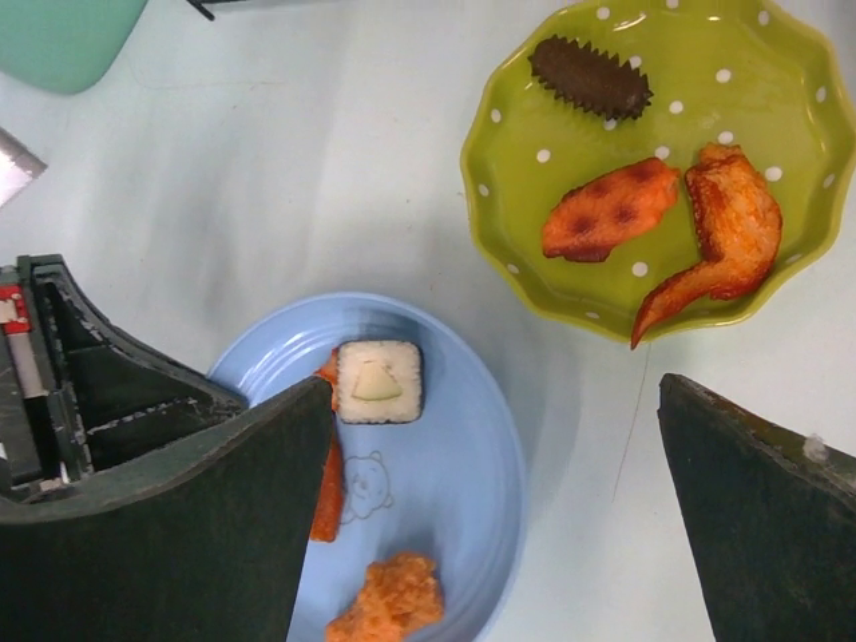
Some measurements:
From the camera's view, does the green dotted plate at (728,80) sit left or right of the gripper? right
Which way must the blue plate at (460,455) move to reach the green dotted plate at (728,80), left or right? right
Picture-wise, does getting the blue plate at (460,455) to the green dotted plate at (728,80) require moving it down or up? up
